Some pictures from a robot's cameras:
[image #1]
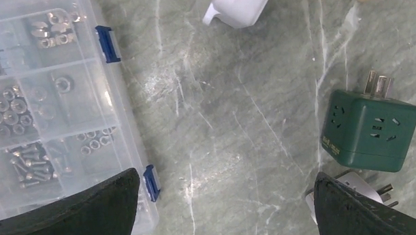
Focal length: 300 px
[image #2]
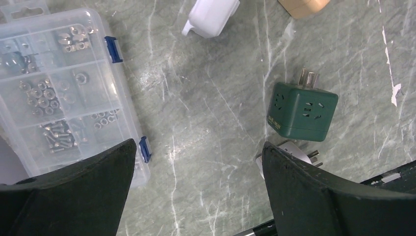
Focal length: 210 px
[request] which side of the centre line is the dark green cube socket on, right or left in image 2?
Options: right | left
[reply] right
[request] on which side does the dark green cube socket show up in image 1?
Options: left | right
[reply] right
